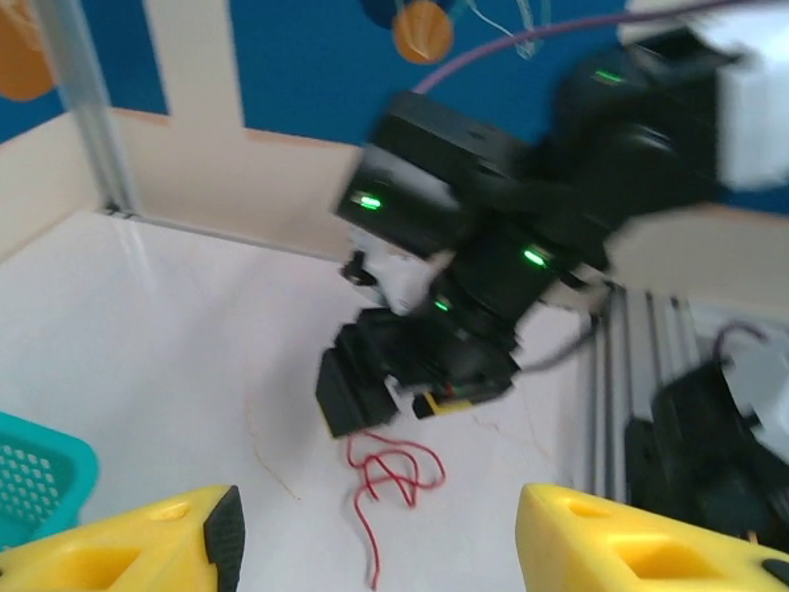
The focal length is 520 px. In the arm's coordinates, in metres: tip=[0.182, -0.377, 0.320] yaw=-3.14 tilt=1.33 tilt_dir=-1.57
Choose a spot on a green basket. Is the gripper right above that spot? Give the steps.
Green basket: pixel (20, 477)
Where the gripper would land: below the image
Error right in the image: about -0.250 m
Error up in the image: about 0.157 m
Image right, in the arm's axes = (cos(yaw), sin(yaw)) = (cos(-3.14), sin(-3.14)) = (-1.000, -0.002)
Image up, in the arm's axes = (-sin(yaw), cos(yaw)) = (0.002, -1.000)
Move = error right * image right + error up * image up = -0.250 * (-1.000, -0.002) + 0.157 * (0.002, -1.000) = (0.250, -0.157) m
Goal = tip + move = (0.182, -0.377) + (0.250, -0.157) = (0.432, -0.534) m
Distance to move = sqrt(0.250^2 + (-0.157)^2) = 0.295 m
Lined up (within 0.02 m)? 0.295 >= 0.02, so no
